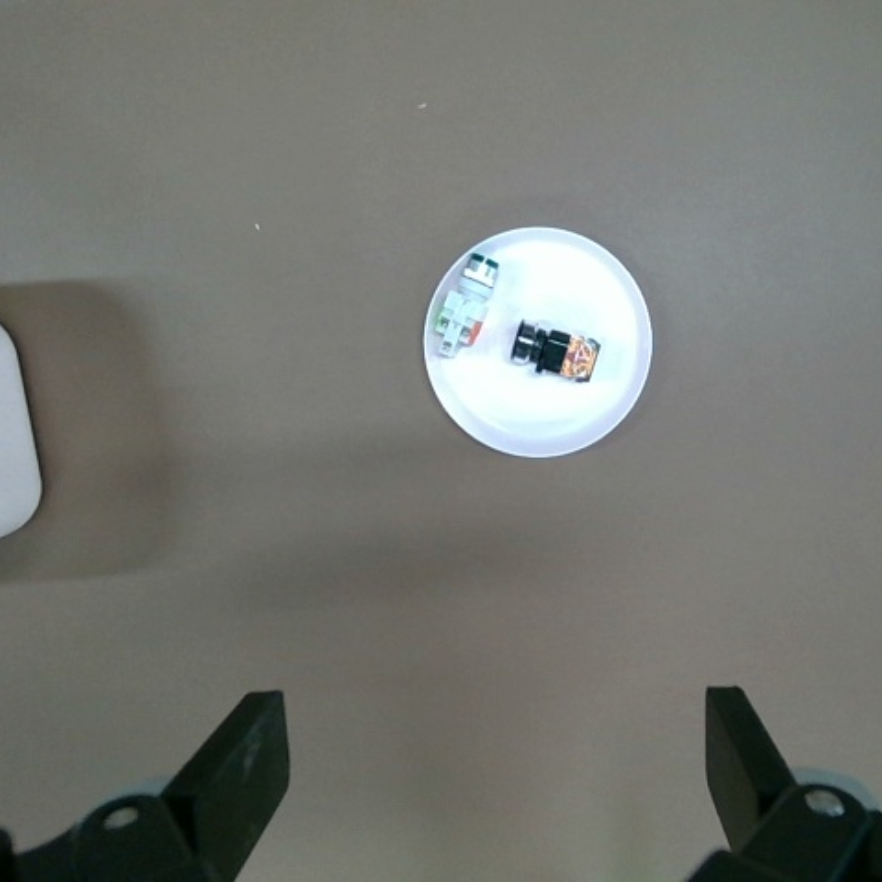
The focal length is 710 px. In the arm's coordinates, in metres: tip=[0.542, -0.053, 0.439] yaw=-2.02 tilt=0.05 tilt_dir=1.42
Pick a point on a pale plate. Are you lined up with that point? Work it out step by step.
Pale plate: pixel (548, 416)
Spot straight below the gripper: (550, 447)
Gap right in the picture ≈ -0.001 m
Gap up in the picture ≈ 0.025 m
Picture right, in the arm's axes = (cos(yaw), sin(yaw)) = (cos(-2.02), sin(-2.02)) = (-0.434, -0.901)
Picture up, in the arm's axes = (-sin(yaw), cos(yaw)) = (0.901, -0.434)
Move = gap right × picture right + gap up × picture up = -0.001 × (-0.434, -0.901) + 0.025 × (0.901, -0.434) = (0.023, -0.010) m
Target = tip + move = (0.542, -0.053) + (0.023, -0.010) = (0.565, -0.063) m
Distance to move = √(0.023² + (-0.010)²) = 0.025 m
Lined up (within 0.02 m)? 0.025 ≥ 0.02, so no
